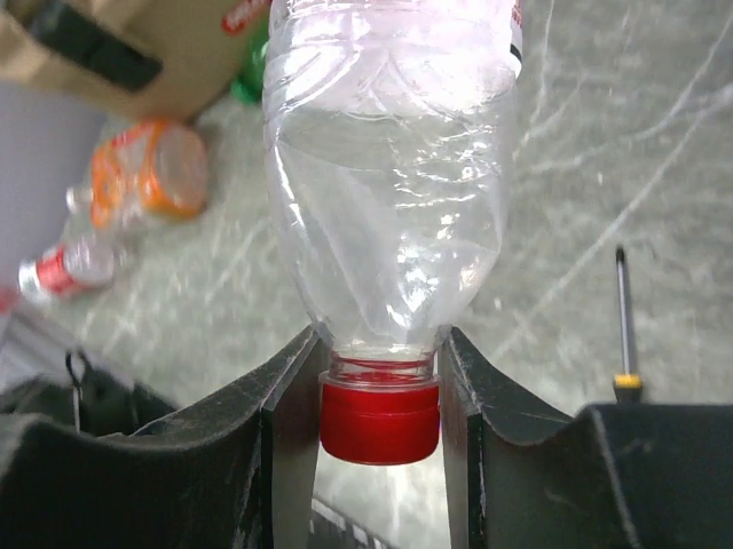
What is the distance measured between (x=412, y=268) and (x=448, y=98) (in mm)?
42

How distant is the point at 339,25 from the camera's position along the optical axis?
120 mm

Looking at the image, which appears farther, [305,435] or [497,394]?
[305,435]

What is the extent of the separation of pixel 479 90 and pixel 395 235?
0.041 m

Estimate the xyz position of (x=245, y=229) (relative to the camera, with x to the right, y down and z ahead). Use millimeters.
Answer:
(-132, -50, 560)

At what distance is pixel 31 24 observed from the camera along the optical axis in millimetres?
445

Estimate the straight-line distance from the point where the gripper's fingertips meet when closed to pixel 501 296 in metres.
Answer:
0.281

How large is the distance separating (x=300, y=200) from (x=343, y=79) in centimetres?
3.1

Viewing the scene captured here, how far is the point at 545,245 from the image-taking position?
0.399m

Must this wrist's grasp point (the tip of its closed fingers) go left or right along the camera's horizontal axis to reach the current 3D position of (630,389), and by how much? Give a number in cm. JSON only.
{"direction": "right", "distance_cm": 18.0}

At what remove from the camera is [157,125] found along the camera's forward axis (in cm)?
56.3

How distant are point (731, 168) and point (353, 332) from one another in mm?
362

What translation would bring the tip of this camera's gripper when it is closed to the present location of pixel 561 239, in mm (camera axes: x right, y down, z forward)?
(153, -46, 244)

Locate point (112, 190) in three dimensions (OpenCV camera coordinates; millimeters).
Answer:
(-296, -99, 603)

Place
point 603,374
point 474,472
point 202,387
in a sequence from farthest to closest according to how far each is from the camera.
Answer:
point 202,387, point 603,374, point 474,472

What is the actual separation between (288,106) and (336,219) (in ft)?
0.097

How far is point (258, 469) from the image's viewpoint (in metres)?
0.077

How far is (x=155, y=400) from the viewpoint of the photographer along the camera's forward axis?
22.04 inches

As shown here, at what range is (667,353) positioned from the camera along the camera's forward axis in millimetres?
342

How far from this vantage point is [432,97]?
4.63 inches

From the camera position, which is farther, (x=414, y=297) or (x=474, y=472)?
(x=414, y=297)

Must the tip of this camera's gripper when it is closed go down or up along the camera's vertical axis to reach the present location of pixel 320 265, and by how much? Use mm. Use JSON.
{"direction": "up", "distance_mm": 20}

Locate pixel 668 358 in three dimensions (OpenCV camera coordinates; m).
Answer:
(0.218, 0.061, 0.341)

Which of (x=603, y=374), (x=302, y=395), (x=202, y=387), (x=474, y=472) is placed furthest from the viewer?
(x=202, y=387)

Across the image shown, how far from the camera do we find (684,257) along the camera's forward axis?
347 millimetres

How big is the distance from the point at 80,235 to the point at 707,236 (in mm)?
735

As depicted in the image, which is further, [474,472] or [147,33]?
[147,33]
